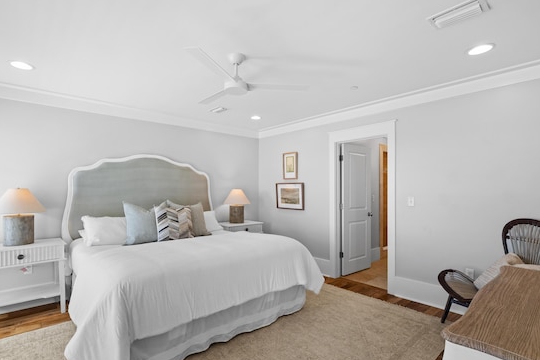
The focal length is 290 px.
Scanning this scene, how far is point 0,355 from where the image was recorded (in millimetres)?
2167

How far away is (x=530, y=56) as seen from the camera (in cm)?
269

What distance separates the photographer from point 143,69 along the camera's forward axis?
2723mm

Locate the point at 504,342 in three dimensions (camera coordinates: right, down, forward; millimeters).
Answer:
(505, 352, 646)

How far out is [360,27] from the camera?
2145 mm

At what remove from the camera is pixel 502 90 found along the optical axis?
305 centimetres

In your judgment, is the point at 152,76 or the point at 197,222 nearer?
the point at 152,76

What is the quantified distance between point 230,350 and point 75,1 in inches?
106

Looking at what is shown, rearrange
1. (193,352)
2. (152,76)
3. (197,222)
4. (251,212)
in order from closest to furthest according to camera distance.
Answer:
(193,352) < (152,76) < (197,222) < (251,212)

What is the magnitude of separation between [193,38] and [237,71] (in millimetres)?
558

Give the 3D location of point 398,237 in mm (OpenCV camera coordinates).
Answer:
(1579, 717, 3681)

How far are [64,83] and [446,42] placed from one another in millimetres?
3593

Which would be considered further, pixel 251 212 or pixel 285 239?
pixel 251 212

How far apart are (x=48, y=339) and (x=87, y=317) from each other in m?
1.10

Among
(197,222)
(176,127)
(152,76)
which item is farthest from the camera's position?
(176,127)

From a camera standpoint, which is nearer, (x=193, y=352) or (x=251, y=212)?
(x=193, y=352)

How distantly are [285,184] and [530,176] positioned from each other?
309 centimetres

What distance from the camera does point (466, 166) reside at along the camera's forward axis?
10.6 ft

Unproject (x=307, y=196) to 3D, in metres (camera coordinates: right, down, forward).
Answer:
(0.60, 0.28, 4.79)

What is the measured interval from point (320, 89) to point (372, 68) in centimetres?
67

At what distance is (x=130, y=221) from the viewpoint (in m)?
3.26

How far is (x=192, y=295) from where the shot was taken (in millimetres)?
2194

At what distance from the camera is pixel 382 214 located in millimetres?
5971
